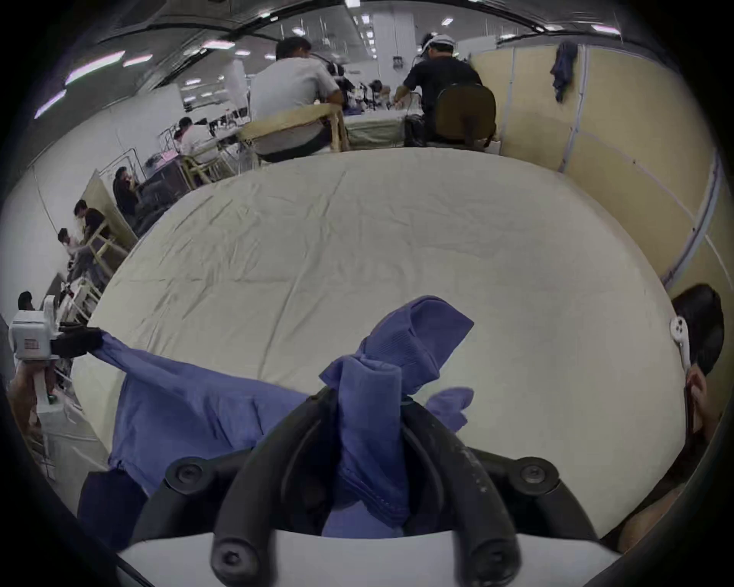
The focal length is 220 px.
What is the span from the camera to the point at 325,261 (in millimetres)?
346

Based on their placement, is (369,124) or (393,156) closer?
(393,156)

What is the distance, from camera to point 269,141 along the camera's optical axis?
2.824 feet

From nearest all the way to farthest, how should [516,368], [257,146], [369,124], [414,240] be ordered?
[516,368], [414,240], [257,146], [369,124]

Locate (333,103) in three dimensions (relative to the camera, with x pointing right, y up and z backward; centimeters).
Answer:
(-17.8, 100.8, -85.2)

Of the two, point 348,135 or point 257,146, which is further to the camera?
point 348,135

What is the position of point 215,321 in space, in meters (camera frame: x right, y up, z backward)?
(-0.242, -0.044, -0.290)

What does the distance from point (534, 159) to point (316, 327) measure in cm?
202.8

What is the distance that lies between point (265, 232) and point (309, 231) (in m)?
0.11

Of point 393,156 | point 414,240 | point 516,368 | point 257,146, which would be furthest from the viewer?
point 257,146

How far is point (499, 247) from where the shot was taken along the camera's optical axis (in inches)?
13.05

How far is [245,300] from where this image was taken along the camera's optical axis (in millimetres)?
311

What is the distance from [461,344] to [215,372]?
1.033ft

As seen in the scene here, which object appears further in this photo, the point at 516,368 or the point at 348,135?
the point at 348,135

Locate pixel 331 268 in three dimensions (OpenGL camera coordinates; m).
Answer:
(-0.056, 0.041, -0.334)

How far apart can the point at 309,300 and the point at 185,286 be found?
1.012 ft

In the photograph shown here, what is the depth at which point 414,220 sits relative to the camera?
1.295 ft

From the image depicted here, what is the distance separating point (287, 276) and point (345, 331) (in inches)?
5.68

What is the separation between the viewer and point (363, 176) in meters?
0.56

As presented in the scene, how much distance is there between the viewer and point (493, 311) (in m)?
0.26

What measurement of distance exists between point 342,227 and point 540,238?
40.2 centimetres

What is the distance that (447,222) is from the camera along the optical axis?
38.3cm

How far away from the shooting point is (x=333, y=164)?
2.172 feet
